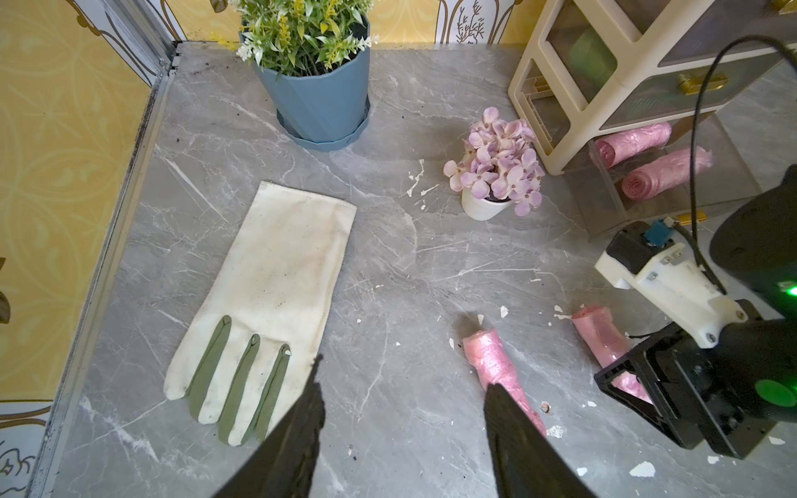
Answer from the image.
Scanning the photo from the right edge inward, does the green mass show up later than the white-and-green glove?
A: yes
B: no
B: no

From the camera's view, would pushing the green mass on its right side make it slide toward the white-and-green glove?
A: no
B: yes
B: yes

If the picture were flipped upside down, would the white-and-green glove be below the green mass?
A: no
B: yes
A: no

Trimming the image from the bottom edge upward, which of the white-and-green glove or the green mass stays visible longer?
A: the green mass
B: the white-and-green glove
A: the green mass

